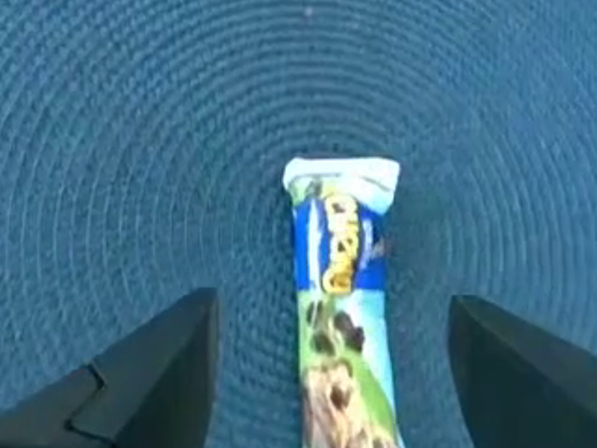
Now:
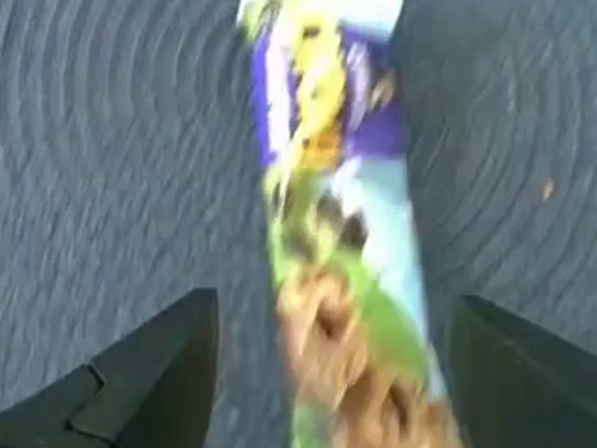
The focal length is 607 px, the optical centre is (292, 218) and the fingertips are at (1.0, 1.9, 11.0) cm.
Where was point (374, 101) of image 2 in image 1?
[374, 252]
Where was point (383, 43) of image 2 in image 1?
[380, 215]
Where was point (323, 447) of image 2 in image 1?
out of view
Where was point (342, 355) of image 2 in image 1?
[344, 420]
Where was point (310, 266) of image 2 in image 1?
[330, 358]
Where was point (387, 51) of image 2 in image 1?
[382, 221]
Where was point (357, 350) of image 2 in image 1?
[354, 416]
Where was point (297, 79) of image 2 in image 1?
[328, 238]
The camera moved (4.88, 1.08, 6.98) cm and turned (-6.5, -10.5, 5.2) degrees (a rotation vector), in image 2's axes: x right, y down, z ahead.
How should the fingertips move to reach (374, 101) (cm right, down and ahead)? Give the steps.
Same point in image 1: (374, 252)
Lens distortion: small
Corrected for the turn = (374, 252) rotated by (6.5, 10.5, -5.2) degrees = (491, 170)
Parallax in x = 491 − 374 = 117 px
Pixels from centre = 491 − 292 = 199 px
Depth = (focal length × move right − pixels from centre × move ahead) ÷ parallax = (607 × 4.88 − 199 × 6.98) ÷ 117 = (2962.16 − 1389.02) ÷ 117 = 1573.14 ÷ 117 = 13.4 cm
Right of the camera = (x − centre x) × depth ÷ focal length = (374 − 292) × 13.4 ÷ 607 = 1.8 cm
Down from the camera = (y − centre y) × depth ÷ focal length = (101 − 218) × 13.4 ÷ 607 = -2.6 cm
Offset = (right, down, depth) − fingertips = (1.8, -2.6, 13.4) − (1.0, 1.9, 11.0) = (0.8, -4.5, 2.4) cm
Would the fingertips close on that exact spot? no
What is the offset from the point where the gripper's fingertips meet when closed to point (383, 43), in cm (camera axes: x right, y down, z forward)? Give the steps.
Same point in image 1: (380, 215)
Lens distortion: small
Corrected for the turn = (380, 215) rotated by (6.5, 10.5, -5.2) degrees = (495, 130)
Parallax in x = 495 − 383 = 112 px
Pixels from centre = 495 − 292 = 203 px
Depth = (focal length × move right − pixels from centre × move ahead) ÷ parallax = (607 × 4.88 − 203 × 6.98) ÷ 112 = (2962.16 − 1416.94) ÷ 112 = 1545.22 ÷ 112 = 13.8 cm
Right of the camera = (x − centre x) × depth ÷ focal length = (383 − 292) × 13.8 ÷ 607 = 2.1 cm
Down from the camera = (y − centre y) × depth ÷ focal length = (43 − 218) × 13.8 ÷ 607 = -4.0 cm
Offset = (right, down, depth) − fingertips = (2.1, -4.0, 13.8) − (1.0, 1.9, 11.0) = (1.1, -5.9, 2.8) cm
Would the fingertips close on that exact spot? no
